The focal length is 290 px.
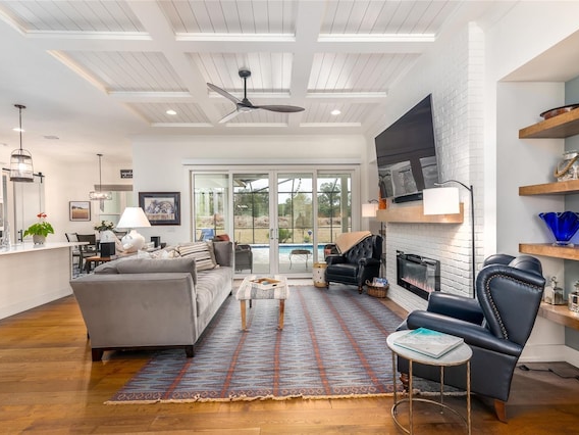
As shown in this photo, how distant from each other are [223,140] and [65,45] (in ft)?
10.5

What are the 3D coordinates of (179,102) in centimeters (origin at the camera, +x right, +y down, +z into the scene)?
(-160, -168, 425)

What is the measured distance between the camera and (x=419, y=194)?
346 centimetres

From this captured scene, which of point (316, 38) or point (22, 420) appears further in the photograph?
point (316, 38)

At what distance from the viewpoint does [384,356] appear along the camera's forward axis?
8.57ft

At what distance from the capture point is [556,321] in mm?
2170

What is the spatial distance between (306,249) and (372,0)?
4.44 meters

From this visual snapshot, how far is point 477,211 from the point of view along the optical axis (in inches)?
102

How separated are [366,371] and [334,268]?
8.55 ft

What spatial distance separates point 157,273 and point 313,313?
203 centimetres

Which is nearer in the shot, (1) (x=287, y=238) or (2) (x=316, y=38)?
(2) (x=316, y=38)

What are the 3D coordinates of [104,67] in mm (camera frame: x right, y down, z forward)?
(-2116, -1708, 3319)

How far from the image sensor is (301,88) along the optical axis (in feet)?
12.5

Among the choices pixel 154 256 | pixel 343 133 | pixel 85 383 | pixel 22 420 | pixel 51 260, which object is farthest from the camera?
pixel 343 133

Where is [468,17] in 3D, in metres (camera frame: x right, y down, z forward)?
(1.53, -1.71, 2.51)

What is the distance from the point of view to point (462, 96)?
8.84 ft

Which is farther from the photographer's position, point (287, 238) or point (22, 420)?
point (287, 238)

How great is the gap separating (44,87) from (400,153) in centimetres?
451

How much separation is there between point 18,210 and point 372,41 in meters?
8.52

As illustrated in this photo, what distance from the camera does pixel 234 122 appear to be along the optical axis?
5.20 metres

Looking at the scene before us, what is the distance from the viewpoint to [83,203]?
8.21 metres

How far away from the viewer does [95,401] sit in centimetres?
204

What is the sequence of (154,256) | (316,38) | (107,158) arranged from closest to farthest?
(316,38), (154,256), (107,158)
